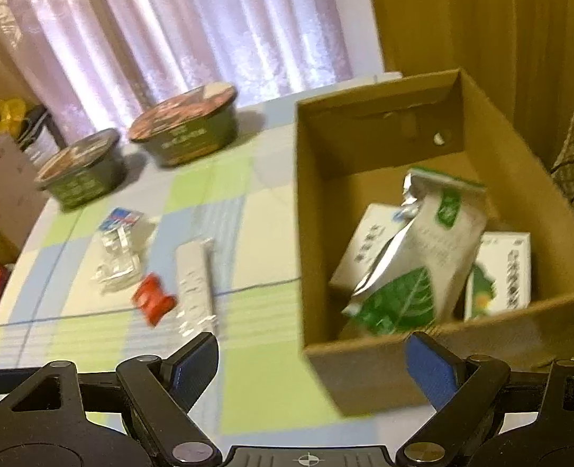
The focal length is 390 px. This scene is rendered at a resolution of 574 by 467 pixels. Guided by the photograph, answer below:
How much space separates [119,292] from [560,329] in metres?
0.520

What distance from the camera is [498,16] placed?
62.3 centimetres

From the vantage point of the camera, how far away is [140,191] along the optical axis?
26.68 inches

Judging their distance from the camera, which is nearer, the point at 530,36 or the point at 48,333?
the point at 48,333

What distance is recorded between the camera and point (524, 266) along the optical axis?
11.53 inches

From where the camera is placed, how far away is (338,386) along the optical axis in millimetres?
268

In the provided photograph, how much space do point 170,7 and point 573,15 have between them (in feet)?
4.529

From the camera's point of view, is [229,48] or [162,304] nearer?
[162,304]

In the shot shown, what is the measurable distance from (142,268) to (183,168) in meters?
0.224

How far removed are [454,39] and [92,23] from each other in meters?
1.356

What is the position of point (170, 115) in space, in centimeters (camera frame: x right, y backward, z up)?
(-20.6, -65.3, 20.7)

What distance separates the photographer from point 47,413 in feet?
0.197

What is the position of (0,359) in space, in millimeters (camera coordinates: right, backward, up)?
(-466, -492, -198)

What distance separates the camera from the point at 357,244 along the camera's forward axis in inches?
16.44

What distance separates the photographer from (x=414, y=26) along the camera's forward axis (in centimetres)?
65.5

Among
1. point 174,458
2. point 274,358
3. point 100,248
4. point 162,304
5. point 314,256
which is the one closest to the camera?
point 174,458

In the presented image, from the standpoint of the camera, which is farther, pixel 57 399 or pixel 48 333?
pixel 48 333

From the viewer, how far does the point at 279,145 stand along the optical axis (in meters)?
0.644

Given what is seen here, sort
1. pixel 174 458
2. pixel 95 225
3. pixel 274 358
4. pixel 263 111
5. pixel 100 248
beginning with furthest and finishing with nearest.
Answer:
pixel 263 111 > pixel 95 225 > pixel 100 248 > pixel 274 358 > pixel 174 458

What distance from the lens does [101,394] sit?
81 millimetres

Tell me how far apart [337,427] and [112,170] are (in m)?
0.601

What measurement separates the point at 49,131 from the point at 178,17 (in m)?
0.767

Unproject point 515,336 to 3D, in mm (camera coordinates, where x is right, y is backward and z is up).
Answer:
(148, -221, -67)
